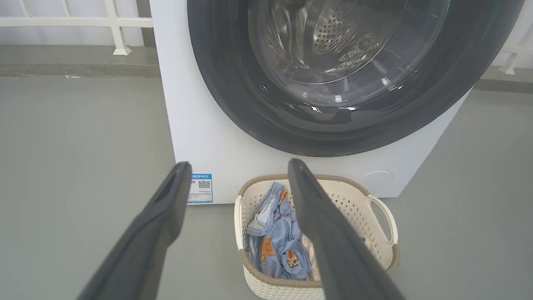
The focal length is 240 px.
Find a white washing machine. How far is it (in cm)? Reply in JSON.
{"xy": [329, 46], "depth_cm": 44.8}
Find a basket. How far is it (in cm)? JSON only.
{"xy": [347, 192], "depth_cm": 53.4}
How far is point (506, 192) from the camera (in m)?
0.707
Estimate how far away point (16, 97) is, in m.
0.894
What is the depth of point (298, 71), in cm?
44.9
